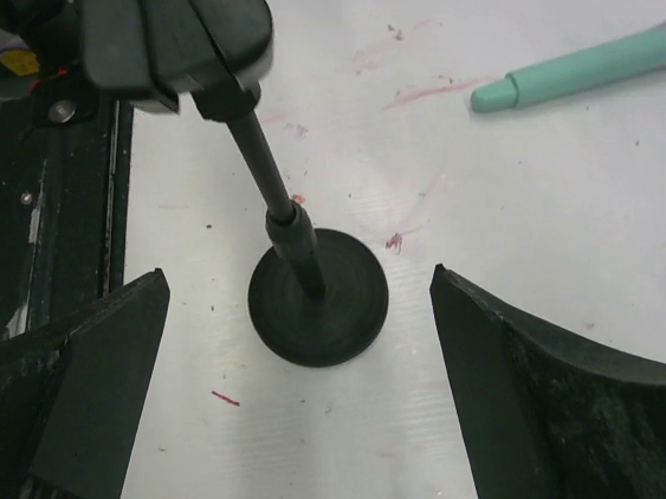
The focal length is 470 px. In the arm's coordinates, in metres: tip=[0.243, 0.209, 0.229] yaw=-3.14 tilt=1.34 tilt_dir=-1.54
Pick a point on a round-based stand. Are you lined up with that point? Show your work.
Round-based stand: pixel (321, 332)
Where the gripper would land if lowered straight down: (339, 377)
Gap right in the picture ≈ -0.012 m
Gap up in the picture ≈ 0.030 m
Picture right, in the arm's axes = (cos(yaw), sin(yaw)) = (cos(-3.14), sin(-3.14)) = (-1.000, -0.002)
Picture up, in the arm's axes = (-sin(yaw), cos(yaw)) = (0.002, -1.000)
Move = gap right * picture right + gap up * picture up = -0.012 * (-1.000, -0.002) + 0.030 * (0.002, -1.000) = (0.012, -0.030) m
New position = tip + move = (0.243, 0.209) + (0.012, -0.030) = (0.255, 0.179) m
Distance to move = sqrt(0.012^2 + (-0.030)^2) = 0.032 m
Lined up (within 0.02 m)? 0.032 >= 0.02, so no
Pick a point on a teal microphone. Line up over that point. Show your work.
Teal microphone: pixel (665, 45)
Where the gripper would land if lowered straight down: (339, 377)
Gap right in the picture ≈ 0.287 m
Gap up in the picture ≈ 0.257 m
Picture right, in the arm's axes = (cos(yaw), sin(yaw)) = (cos(-3.14), sin(-3.14)) = (-1.000, -0.002)
Picture up, in the arm's axes = (-sin(yaw), cos(yaw)) = (0.002, -1.000)
Move = gap right * picture right + gap up * picture up = 0.287 * (-1.000, -0.002) + 0.257 * (0.002, -1.000) = (-0.286, -0.258) m
New position = tip + move = (0.243, 0.209) + (-0.286, -0.258) = (-0.043, -0.049) m
Distance to move = sqrt((-0.286)^2 + (-0.258)^2) = 0.385 m
Lined up to begin with (within 0.02 m)? 0.385 >= 0.02, so no
